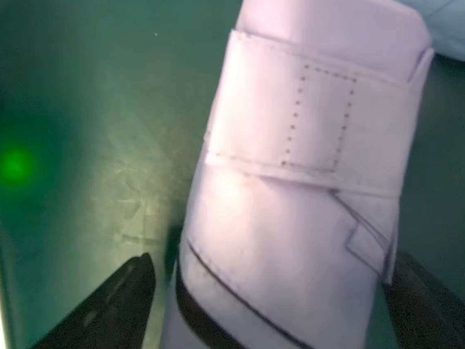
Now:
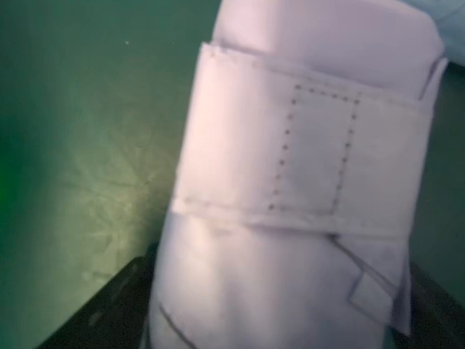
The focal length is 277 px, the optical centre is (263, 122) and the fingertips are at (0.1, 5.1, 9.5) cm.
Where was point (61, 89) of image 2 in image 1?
[99, 75]
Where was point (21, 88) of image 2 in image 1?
[64, 74]
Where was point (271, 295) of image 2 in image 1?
[281, 237]
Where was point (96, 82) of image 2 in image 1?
[128, 70]
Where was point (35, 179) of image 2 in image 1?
[75, 152]
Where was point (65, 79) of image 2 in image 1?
[102, 66]
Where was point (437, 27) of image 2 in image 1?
[425, 22]
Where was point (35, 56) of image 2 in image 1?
[77, 46]
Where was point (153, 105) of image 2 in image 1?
[176, 90]
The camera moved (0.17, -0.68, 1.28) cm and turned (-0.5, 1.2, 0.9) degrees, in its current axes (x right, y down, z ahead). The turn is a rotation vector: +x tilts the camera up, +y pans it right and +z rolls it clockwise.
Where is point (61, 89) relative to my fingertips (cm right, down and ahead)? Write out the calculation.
Same point in image 1: (99, 75)
Lens distortion: small
Without the rotation = (99, 75) rotated by (0.5, -1.2, -0.9) degrees = (90, 75)
Shift in x = 90 - 61 = 29 px
Pixels from centre = 90 - 263 = -173 px
Depth = (focal length * move right - pixels from centre * move ahead) / shift = (277 * 0.17 - (-173) * 1.28) / 29 = (47.09 - (-221.44)) / 29 = 268.53 / 29 = 9.3 cm
Right of the camera = (x - centre x) * depth / focal length = (61 - 263) * 9.3 / 277 = -6.8 cm
Down from the camera = (y - centre y) * depth / focal length = (89 - 122) * 9.3 / 277 = -1.1 cm
Offset = (right, down, depth) - fingertips = (-6.8, -1.1, 9.3) - (0.1, 5.1, 9.5) = (-6.9, -6.2, -0.2) cm
Between the fingers? no
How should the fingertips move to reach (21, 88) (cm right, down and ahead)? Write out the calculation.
Same point in image 1: (64, 74)
Lens distortion: small
Without the rotation = (64, 74) rotated by (0.5, -1.2, -0.9) degrees = (54, 74)
Shift in x = 54 - 21 = 33 px
Pixels from centre = 54 - 263 = -209 px
Depth = (focal length * move right - pixels from centre * move ahead) / shift = (277 * 0.17 - (-209) * 1.28) / 33 = (47.09 - (-267.52)) / 33 = 314.61 / 33 = 9.5 cm
Right of the camera = (x - centre x) * depth / focal length = (21 - 263) * 9.5 / 277 = -8.3 cm
Down from the camera = (y - centre y) * depth / focal length = (88 - 122) * 9.5 / 277 = -1.2 cm
Offset = (right, down, depth) - fingertips = (-8.3, -1.2, 9.5) - (0.1, 5.1, 9.5) = (-8.4, -6.3, 0.0) cm
Between the fingers? no
